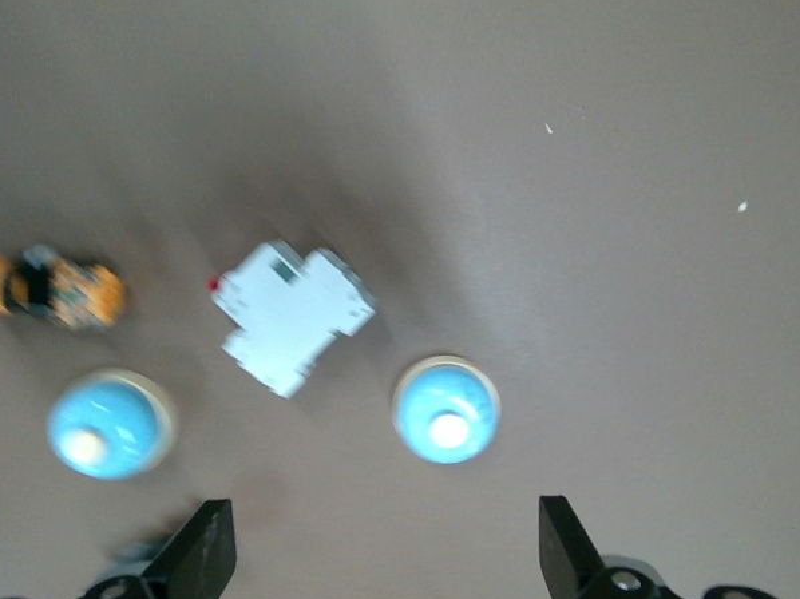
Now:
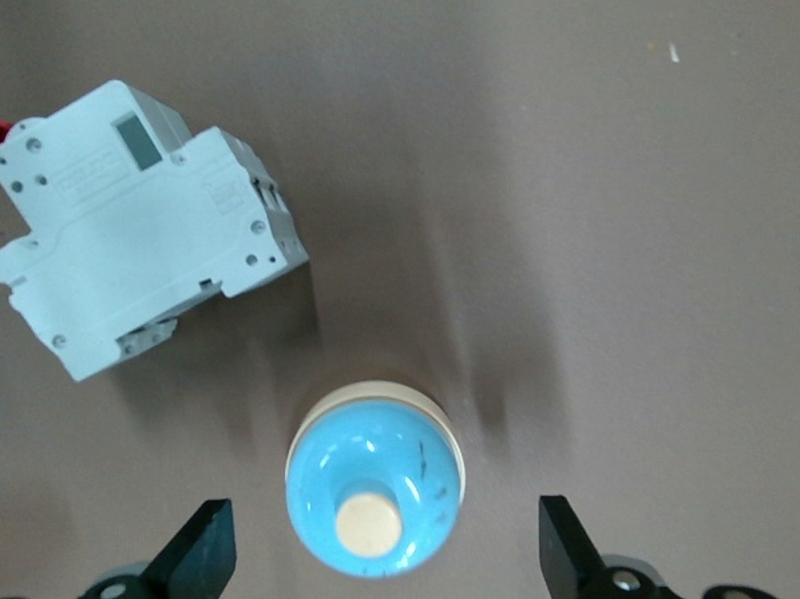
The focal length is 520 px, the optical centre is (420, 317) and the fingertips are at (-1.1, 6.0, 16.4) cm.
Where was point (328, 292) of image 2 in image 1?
[391, 314]
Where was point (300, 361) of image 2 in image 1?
[387, 357]
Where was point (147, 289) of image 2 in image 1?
[305, 342]
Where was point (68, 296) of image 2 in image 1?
[268, 356]
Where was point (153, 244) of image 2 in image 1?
[302, 320]
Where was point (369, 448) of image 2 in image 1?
[438, 392]
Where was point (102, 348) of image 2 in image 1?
[291, 377]
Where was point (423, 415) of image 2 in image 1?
[463, 368]
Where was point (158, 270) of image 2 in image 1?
[308, 332]
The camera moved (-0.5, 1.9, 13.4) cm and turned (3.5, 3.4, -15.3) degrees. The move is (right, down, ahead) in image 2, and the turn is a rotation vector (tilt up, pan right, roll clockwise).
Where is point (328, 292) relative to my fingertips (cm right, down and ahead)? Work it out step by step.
Match in image 1: (391, 314)
Lens distortion: small
Corrected for the turn = (391, 314) rotated by (-3.5, -3.4, 15.3) degrees = (358, 334)
Parallax in y = 334 - 292 = 42 px
Pixels from centre = 334 - 317 = 17 px
Depth = (focal length * move down - pixels from centre * move ahead) / parallax = (520 * 1.9 - 17 * 13.4) / 42 = (988 - 227.8) / 42 = 760.2 / 42 = 18.1 cm
Right of the camera = (x - centre x) * depth / focal length = (328 - 420) * 18.1 / 520 = -3.2 cm
Down from the camera = (y - centre y) * depth / focal length = (292 - 317) * 18.1 / 520 = -0.9 cm
From the fingertips = (right, down, depth) - fingertips = (-3.2, -0.9, 18.1) - (-1.1, 6.0, 16.4) = (-2.1, -6.9, 1.7) cm
If I closed now, would that point be between the fingertips? no
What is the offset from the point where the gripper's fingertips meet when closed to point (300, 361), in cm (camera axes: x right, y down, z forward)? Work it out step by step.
Match in image 1: (387, 357)
Lens distortion: small
Corrected for the turn = (387, 357) rotated by (-3.5, -3.4, 15.3) degrees = (342, 375)
Parallax in x = 342 - 300 = 42 px
Pixels from centre = 342 - 420 = -78 px
Depth = (focal length * move right - pixels from centre * move ahead) / parallax = (520 * (-0.5) - (-78) * 13.4) / 42 = (-260 - (-1045.2)) / 42 = 785.2 / 42 = 18.7 cm
Right of the camera = (x - centre x) * depth / focal length = (300 - 420) * 18.7 / 520 = -4.3 cm
Down from the camera = (y - centre y) * depth / focal length = (361 - 317) * 18.7 / 520 = 1.6 cm
From the fingertips = (right, down, depth) - fingertips = (-4.3, 1.6, 18.7) - (-1.1, 6.0, 16.4) = (-3.2, -4.4, 2.3) cm
If I closed now, would that point be between the fingertips? no
